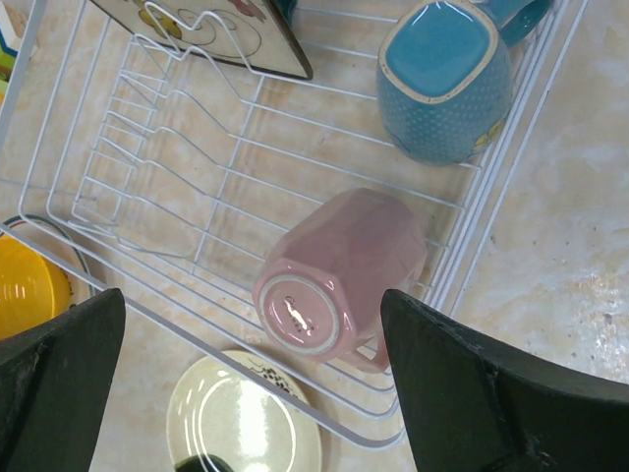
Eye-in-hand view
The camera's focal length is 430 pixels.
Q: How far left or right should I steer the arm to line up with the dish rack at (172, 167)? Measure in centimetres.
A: I'd say 9.0 cm left.
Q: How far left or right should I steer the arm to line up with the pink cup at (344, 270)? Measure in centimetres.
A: I'd say 4.5 cm right.
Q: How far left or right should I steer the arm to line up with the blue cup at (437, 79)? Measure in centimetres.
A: I'd say 8.9 cm right.
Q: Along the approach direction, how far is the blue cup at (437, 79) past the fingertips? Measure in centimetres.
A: Approx. 11.2 cm.
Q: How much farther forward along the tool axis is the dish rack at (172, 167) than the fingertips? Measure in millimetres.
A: Something like 256 mm.
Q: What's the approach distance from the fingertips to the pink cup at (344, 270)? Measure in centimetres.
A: Looks like 4.7 cm.
